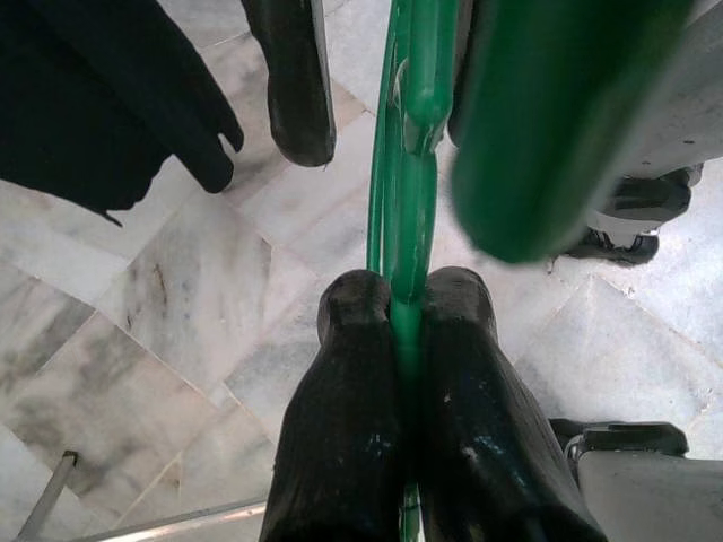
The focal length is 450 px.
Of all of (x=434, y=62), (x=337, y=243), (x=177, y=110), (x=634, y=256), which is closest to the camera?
(x=434, y=62)

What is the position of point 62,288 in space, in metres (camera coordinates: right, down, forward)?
(-0.619, 0.030, 0.922)

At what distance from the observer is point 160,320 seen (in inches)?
34.21

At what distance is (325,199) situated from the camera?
829 millimetres

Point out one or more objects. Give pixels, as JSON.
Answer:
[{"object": "green hanger", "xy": [406, 213]}]

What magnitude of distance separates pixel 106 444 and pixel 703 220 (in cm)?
111.7

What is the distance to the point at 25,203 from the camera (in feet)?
3.150

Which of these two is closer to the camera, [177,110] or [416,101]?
[416,101]

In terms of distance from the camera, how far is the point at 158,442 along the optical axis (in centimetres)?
84.6

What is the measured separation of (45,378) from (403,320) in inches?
42.38

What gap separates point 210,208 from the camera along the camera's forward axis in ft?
2.864

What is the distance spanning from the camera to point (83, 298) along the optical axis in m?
0.909

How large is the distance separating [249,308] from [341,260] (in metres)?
0.195

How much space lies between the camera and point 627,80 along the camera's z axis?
101 mm

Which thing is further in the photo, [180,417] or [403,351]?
[180,417]

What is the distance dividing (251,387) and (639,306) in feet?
2.168

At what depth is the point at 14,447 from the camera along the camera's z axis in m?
0.910

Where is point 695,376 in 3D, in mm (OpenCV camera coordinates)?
(495, 154, 678)
